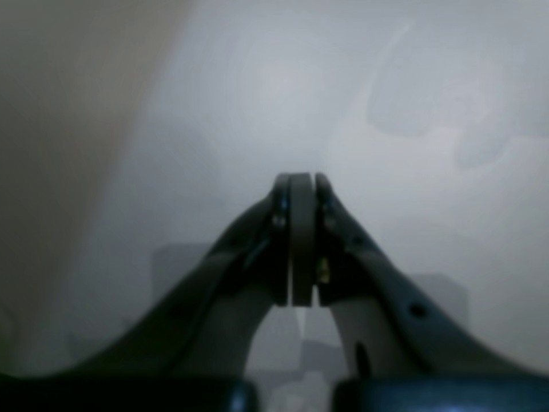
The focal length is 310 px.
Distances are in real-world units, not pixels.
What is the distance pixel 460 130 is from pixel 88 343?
25.0cm

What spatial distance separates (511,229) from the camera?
0.444ft

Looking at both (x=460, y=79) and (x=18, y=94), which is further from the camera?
(x=18, y=94)

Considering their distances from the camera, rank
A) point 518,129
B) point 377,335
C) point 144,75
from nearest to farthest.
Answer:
point 377,335
point 518,129
point 144,75

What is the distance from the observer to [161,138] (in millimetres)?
186

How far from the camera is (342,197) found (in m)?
0.157

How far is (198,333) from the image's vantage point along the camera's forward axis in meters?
0.060

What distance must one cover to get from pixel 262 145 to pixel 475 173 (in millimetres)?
106

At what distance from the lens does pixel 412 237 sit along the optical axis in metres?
0.149

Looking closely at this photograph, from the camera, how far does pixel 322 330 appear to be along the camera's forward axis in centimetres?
16.2

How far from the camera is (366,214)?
0.507 feet

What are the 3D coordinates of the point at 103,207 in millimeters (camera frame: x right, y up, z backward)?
(-104, -1, -199)

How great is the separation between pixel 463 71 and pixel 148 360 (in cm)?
16.6

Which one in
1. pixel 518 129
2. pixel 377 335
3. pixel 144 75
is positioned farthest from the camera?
pixel 144 75

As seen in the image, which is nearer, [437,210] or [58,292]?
[437,210]

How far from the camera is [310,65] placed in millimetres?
159

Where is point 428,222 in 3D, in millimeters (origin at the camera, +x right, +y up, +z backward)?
(75, -8, -146)

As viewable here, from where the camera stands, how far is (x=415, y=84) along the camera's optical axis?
146mm

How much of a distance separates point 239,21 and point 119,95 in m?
0.084

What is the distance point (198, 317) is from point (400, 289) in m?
0.043

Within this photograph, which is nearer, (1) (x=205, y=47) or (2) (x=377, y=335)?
(2) (x=377, y=335)

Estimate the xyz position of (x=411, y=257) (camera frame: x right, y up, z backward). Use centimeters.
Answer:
(6.8, -2.6, -14.9)

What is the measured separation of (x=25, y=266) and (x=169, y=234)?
4.44 inches
